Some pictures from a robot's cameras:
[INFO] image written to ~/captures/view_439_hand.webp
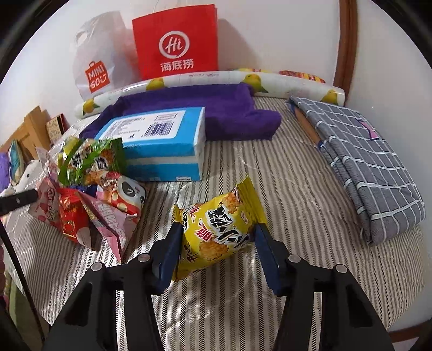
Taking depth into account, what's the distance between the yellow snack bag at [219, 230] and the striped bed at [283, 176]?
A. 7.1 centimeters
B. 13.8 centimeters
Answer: B
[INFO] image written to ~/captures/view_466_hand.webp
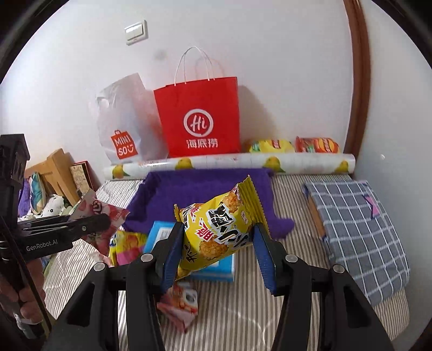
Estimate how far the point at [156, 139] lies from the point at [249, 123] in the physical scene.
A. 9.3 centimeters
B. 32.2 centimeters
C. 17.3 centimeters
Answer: B
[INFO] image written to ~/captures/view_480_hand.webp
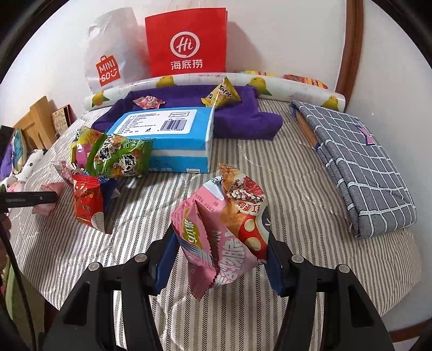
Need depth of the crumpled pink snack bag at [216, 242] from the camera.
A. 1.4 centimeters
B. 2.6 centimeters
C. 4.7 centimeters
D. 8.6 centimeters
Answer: D
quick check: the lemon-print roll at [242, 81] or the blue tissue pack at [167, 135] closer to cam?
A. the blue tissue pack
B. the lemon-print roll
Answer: A
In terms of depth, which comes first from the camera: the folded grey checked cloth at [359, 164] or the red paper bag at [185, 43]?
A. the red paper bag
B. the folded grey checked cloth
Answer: B
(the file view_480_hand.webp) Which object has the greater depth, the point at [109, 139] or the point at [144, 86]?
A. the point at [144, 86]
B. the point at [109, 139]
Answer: A
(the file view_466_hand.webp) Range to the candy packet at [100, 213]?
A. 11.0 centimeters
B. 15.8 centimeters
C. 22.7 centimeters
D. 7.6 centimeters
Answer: B
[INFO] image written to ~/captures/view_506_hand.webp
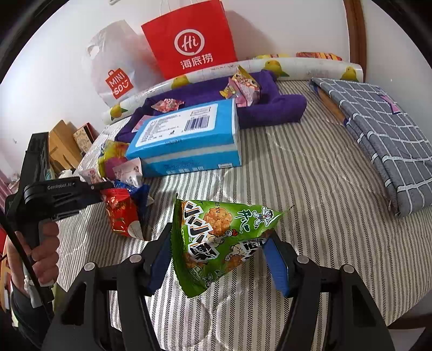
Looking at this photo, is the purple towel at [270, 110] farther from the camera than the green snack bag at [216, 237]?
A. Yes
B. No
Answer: A
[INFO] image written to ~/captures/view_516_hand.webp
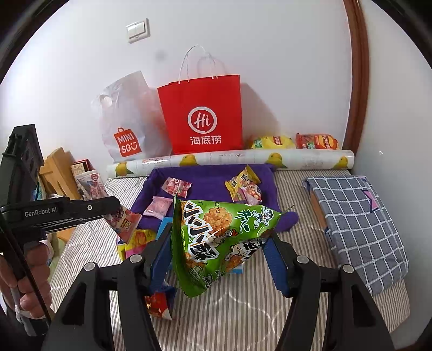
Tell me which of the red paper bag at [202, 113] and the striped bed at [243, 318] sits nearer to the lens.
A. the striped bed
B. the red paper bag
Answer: A
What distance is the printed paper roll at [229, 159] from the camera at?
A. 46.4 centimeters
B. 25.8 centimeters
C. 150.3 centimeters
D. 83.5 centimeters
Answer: A
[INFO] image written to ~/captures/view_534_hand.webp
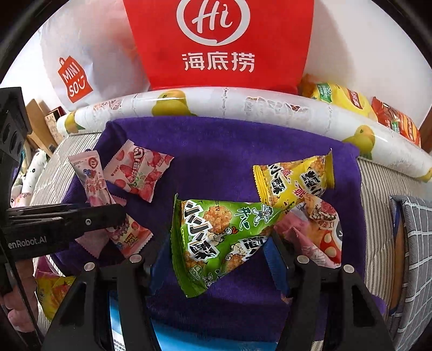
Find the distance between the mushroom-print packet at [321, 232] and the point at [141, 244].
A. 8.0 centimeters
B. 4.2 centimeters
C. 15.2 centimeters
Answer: C
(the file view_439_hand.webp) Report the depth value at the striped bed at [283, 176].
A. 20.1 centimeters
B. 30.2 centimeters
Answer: A
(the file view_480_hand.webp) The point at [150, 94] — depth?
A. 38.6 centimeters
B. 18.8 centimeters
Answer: A
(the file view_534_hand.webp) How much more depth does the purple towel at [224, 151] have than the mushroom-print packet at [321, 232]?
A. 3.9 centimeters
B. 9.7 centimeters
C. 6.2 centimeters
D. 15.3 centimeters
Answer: B
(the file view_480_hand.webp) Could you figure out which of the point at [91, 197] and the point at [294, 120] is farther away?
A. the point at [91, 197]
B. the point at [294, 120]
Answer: B
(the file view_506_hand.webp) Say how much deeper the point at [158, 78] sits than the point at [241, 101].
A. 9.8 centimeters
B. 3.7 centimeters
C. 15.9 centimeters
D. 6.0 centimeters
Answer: C
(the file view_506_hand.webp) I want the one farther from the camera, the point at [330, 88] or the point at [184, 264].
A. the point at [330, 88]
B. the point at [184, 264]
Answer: A
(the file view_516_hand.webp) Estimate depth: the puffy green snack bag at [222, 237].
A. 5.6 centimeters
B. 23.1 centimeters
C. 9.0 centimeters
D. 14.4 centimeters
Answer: C
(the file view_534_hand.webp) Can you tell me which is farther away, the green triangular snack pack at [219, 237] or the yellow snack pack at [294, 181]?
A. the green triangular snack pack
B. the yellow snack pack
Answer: B
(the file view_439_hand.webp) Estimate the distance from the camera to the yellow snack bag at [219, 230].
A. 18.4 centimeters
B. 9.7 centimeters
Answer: B
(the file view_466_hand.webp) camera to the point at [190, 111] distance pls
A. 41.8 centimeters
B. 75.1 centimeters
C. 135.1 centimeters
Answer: A
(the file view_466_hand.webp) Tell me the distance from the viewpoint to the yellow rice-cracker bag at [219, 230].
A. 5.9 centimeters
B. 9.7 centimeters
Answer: B
